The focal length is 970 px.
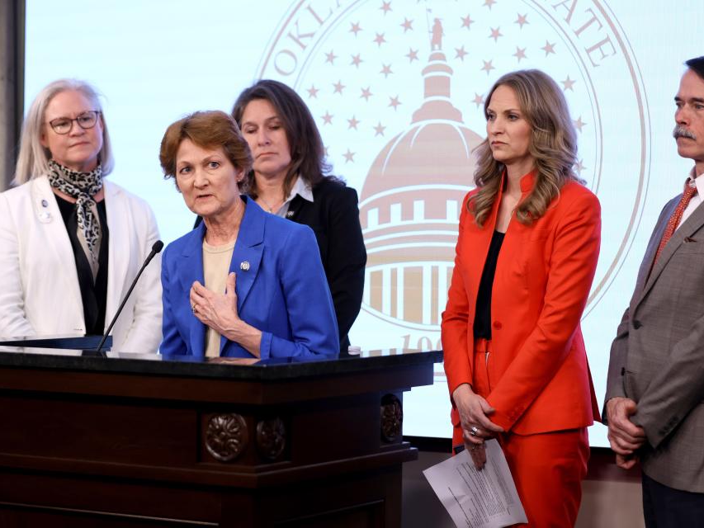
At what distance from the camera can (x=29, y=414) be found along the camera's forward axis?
7.16 feet

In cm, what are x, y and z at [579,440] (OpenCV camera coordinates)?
(59, 46, 251)

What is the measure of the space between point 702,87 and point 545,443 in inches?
38.3

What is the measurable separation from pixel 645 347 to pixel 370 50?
79.2 inches

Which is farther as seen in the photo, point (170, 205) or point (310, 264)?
point (170, 205)

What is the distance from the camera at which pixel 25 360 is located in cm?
215

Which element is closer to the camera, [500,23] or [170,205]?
[500,23]

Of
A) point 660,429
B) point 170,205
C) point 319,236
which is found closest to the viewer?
point 660,429

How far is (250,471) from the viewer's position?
192 cm

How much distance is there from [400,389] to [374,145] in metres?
1.86

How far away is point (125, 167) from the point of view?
4587 millimetres

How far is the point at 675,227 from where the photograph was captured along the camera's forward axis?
2482 millimetres

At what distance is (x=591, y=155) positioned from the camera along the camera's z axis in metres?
3.55

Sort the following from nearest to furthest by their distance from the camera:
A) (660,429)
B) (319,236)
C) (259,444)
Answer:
(259,444) < (660,429) < (319,236)

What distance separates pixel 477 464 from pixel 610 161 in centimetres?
146

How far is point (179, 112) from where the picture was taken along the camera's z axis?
176 inches

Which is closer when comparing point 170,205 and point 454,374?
point 454,374

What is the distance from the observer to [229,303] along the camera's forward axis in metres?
2.41

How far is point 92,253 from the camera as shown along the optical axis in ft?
11.4

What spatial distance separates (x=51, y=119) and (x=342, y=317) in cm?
128

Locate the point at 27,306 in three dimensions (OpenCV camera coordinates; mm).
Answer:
(-1138, 149, 3426)

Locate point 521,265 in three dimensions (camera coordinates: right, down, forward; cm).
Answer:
(44, 0, 253)

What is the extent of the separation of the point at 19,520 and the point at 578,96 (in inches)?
94.7
